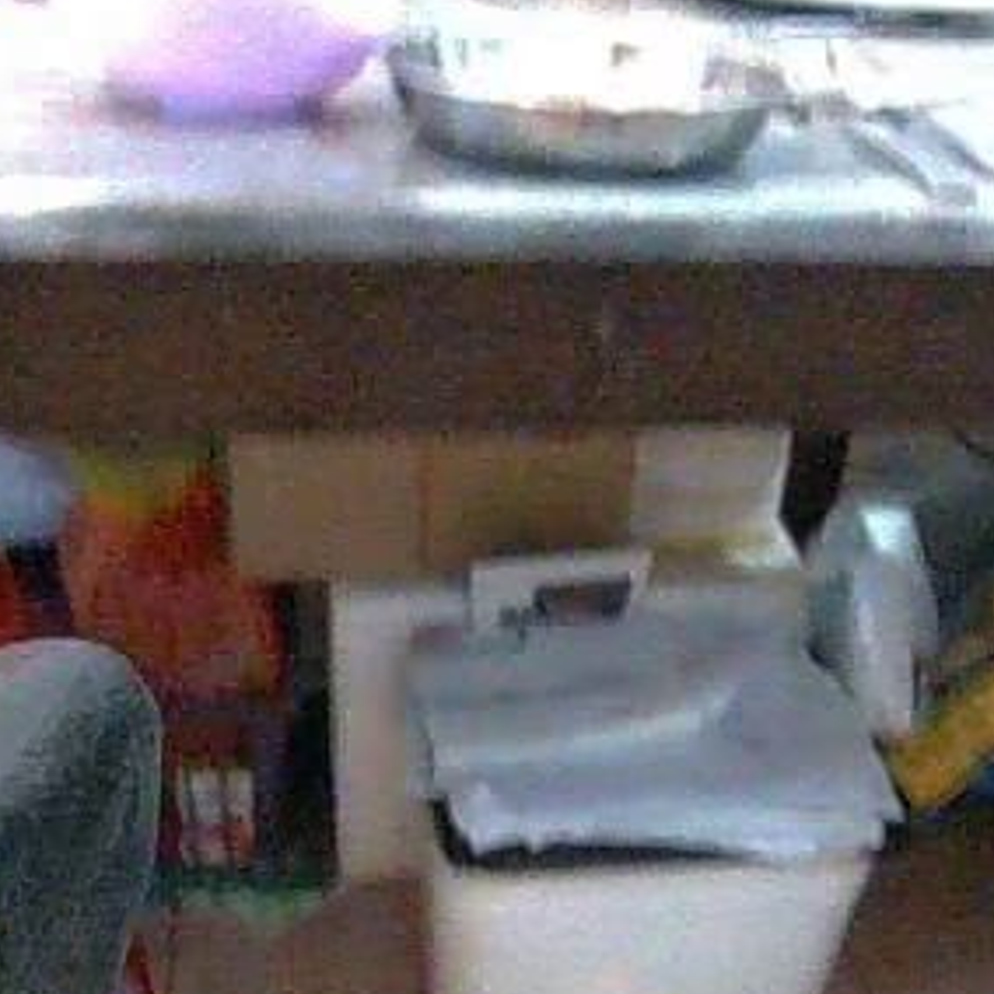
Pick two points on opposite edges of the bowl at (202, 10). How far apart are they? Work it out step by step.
Actual span ≈ 13.0 cm
Endpoints: (55, 6), (401, 16)
Span in the image = √((401 - 55)² + (16 - 6)²) = 346 px
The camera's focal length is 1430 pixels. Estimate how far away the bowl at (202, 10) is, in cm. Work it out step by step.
Distance = focal length × actual span / span in the image = 1430 × 13.0 / 346 = 53.7 cm
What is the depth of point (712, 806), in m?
0.99
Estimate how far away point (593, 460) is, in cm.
111.9
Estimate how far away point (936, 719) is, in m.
1.16
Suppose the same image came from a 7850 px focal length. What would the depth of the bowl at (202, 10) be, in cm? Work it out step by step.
Distance = focal length × actual span / span in the image = 7850 × 13.0 / 346 = 294.9 cm
